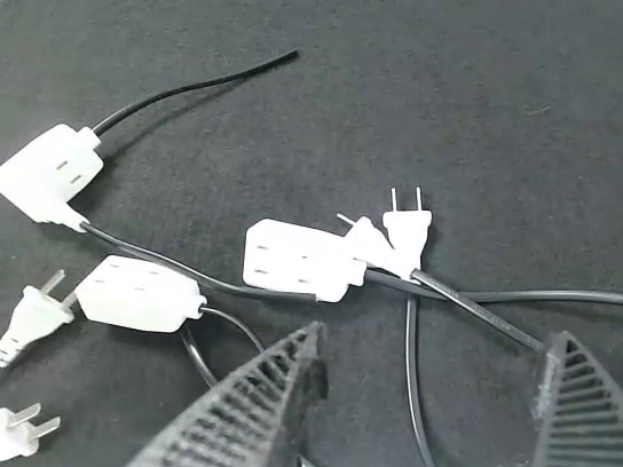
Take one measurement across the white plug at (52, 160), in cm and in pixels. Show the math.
True span ~ 5.3 cm
Opposite edges: (34, 221), (63, 124)
Apparent span = sqrt((63 - 34)**2 + (221 - 124)**2) = 101 px
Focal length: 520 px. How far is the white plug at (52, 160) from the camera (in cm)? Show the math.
Distance = focal length * true span / apparent span = 520 * 5.3 / 101 = 27.3 cm
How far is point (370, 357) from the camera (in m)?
0.239
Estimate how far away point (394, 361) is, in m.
0.237
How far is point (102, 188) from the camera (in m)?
0.294
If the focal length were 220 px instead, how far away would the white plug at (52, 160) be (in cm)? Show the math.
Distance = focal length * true span / apparent span = 220 * 5.3 / 101 = 11.5 cm
